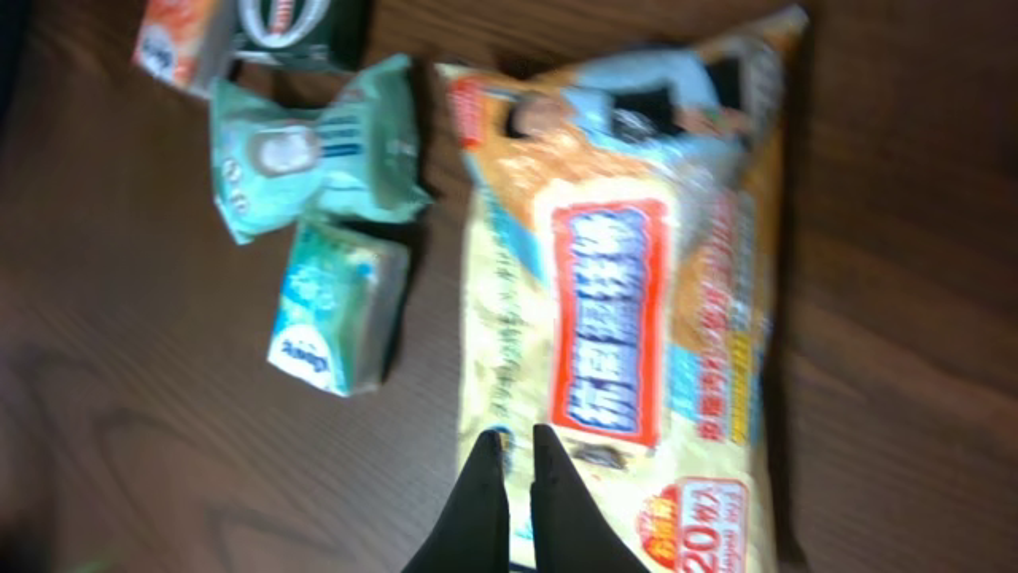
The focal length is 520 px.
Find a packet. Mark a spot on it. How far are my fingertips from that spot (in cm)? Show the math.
Where the fingertips would meet: at (503, 474), depth ≈ 9.5 cm
Packet: at (624, 148), depth ≈ 16.9 cm
Forward = object depth - fingertip depth = 16.9 - 9.5 = 7.4 cm
Right of the fingertips ≈ 3.9 cm
Down from the fingertips ≈ -7.9 cm
Total distance = √(forward² + right² + down²) = √(7.4² + 3.9² + (-7.9)²) = 11.5 cm
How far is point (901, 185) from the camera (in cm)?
18.1
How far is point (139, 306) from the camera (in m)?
0.325
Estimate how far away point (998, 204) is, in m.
0.172
